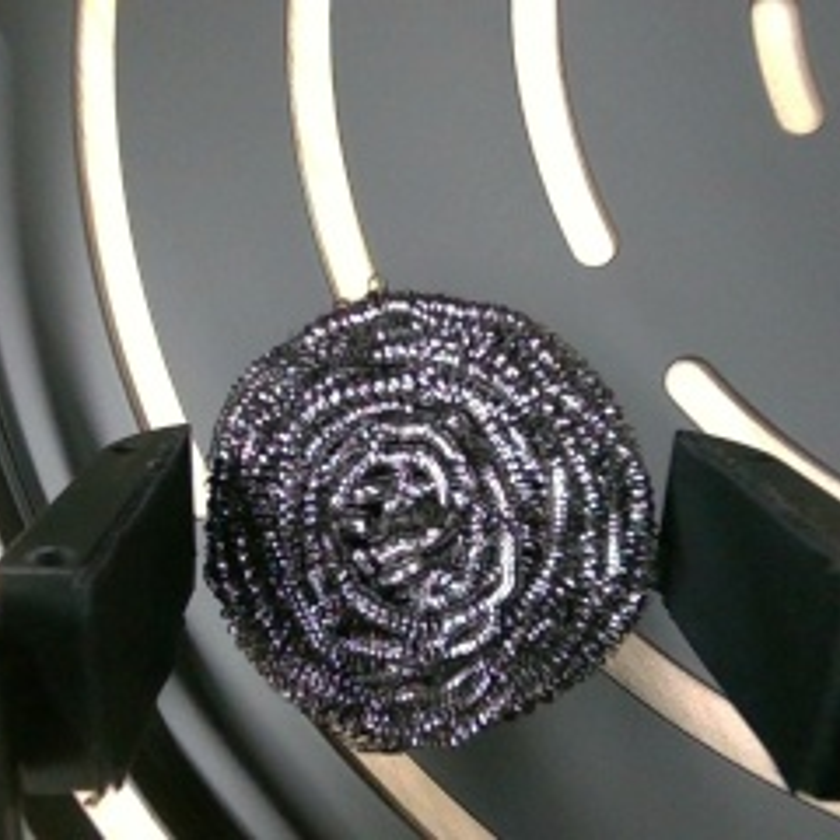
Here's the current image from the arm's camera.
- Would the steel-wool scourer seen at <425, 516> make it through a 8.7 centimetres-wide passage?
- Yes
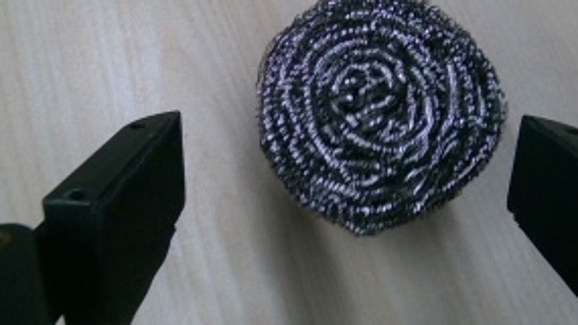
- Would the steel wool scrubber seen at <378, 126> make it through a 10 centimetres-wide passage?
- Yes
